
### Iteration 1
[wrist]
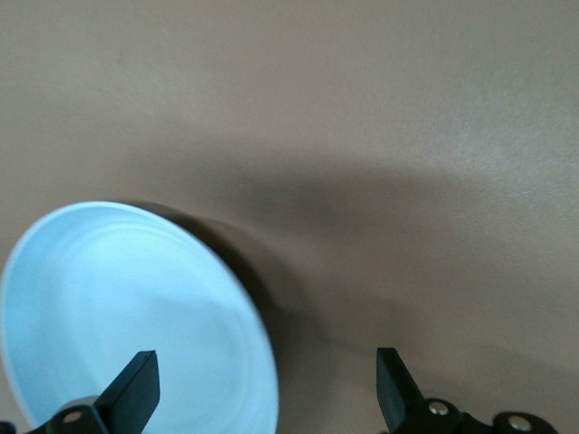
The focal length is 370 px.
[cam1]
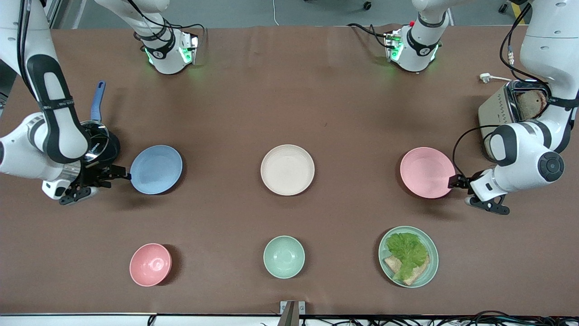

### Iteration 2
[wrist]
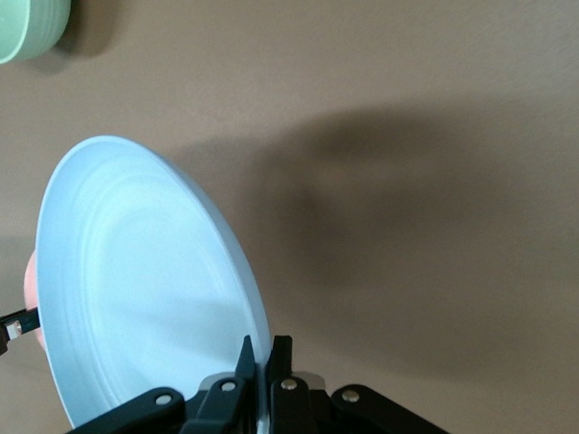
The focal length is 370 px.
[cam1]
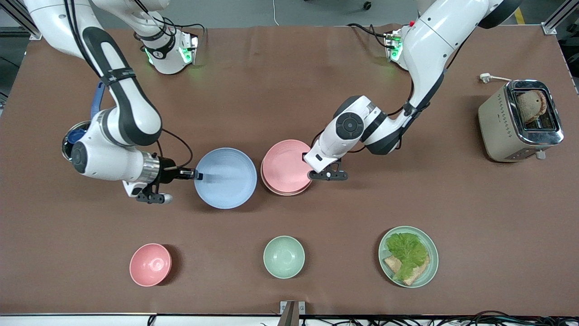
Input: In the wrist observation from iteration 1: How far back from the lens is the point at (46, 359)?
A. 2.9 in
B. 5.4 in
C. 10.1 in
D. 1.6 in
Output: C
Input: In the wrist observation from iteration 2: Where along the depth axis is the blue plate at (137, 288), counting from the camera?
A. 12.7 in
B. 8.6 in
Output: B
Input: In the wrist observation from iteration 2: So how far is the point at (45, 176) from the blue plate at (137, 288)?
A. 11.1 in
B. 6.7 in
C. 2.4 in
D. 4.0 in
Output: A
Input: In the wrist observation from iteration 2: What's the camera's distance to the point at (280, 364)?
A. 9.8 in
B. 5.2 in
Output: B
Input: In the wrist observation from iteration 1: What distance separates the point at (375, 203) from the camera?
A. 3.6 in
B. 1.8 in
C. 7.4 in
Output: C
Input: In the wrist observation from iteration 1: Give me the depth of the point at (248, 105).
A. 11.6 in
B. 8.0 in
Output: B
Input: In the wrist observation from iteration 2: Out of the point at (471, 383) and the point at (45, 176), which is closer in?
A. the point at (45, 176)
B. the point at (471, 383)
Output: B
